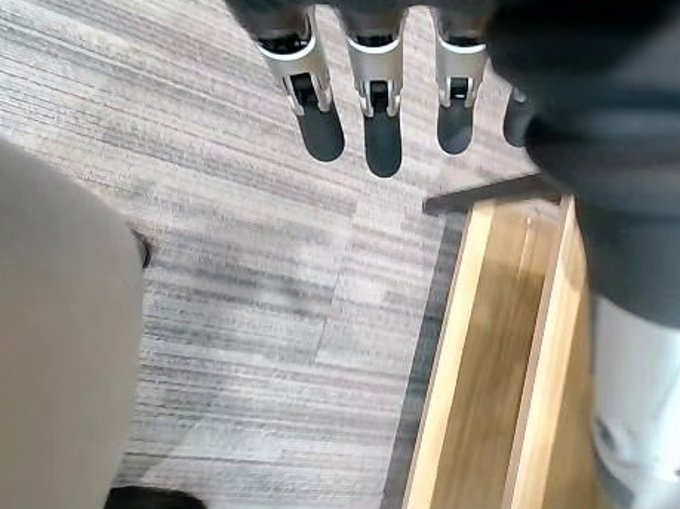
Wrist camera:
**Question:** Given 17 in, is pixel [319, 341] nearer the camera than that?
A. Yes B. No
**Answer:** B

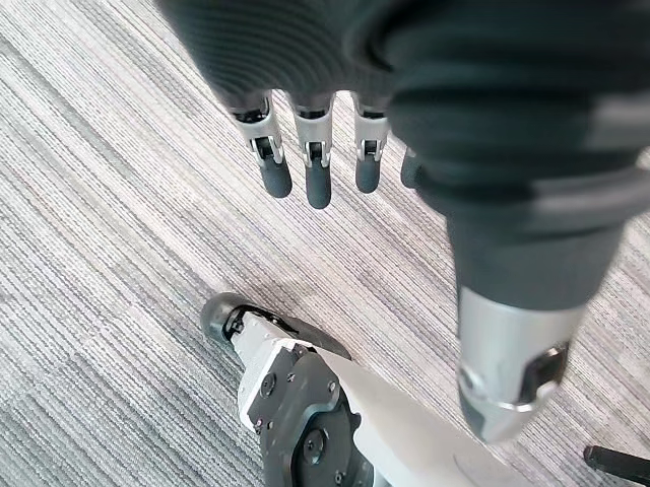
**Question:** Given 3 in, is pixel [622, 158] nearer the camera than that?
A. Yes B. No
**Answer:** A

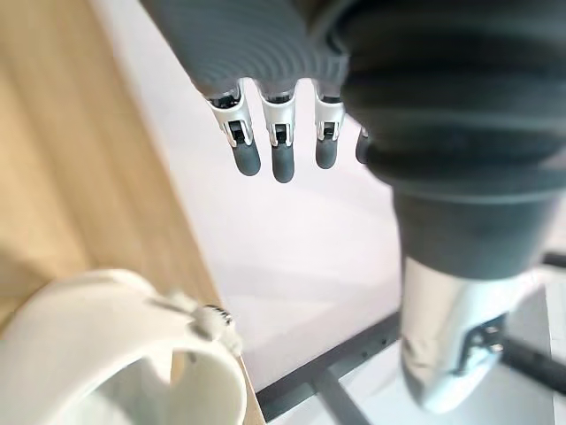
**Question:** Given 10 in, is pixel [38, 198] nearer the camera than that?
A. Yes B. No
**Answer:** A

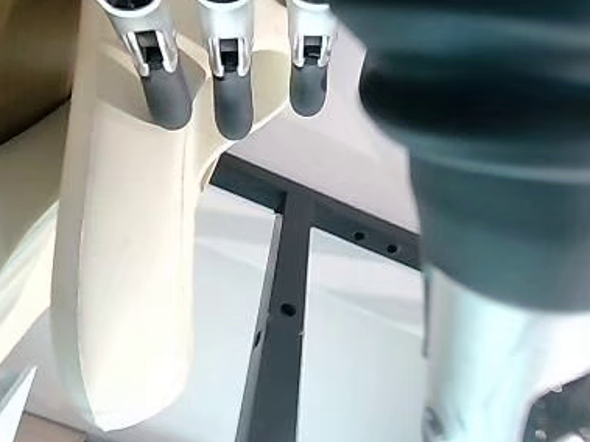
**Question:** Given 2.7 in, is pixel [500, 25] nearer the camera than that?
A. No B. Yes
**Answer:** B

